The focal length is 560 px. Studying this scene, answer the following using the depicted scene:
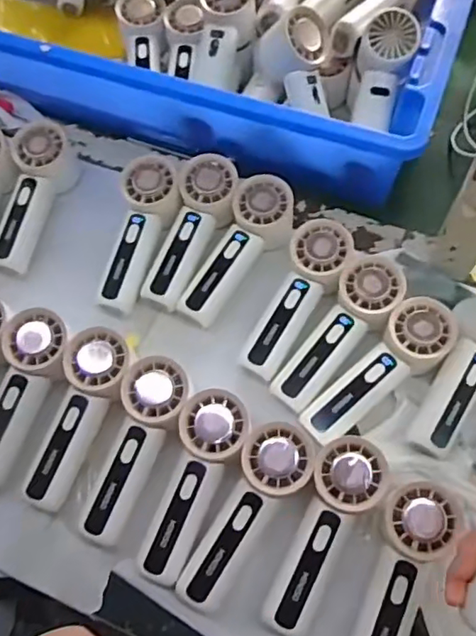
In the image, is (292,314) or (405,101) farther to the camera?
(405,101)

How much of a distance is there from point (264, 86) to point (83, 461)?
1.450ft

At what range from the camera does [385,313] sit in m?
0.496

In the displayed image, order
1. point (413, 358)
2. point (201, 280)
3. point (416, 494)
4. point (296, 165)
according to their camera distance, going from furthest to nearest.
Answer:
point (296, 165) → point (201, 280) → point (413, 358) → point (416, 494)

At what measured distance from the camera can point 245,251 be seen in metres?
0.546

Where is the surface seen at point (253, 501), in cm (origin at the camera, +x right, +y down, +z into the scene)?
(1.3, 14.7, 44.0)

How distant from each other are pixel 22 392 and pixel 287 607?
291mm

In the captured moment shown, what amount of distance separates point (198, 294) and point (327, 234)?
0.132 m

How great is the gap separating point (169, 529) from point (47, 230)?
13.41 inches

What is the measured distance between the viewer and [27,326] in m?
0.502

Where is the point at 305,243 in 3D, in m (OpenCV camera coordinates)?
(0.063, -0.068, 0.525)

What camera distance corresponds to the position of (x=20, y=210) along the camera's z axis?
57.9 cm

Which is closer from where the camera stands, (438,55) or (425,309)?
(425,309)

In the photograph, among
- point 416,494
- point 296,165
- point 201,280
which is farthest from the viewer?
point 296,165

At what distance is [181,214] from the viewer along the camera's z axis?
56.8 cm

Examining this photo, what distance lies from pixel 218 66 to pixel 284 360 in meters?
0.331

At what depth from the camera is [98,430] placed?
0.496m

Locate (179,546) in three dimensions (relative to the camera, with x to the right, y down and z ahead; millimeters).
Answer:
(-48, 186, 445)

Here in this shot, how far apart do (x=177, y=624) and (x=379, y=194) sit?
1.477 feet

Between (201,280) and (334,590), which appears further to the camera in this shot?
(201,280)

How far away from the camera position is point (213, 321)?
53.9cm

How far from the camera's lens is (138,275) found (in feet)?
1.819

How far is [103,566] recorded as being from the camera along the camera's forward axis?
0.464 meters
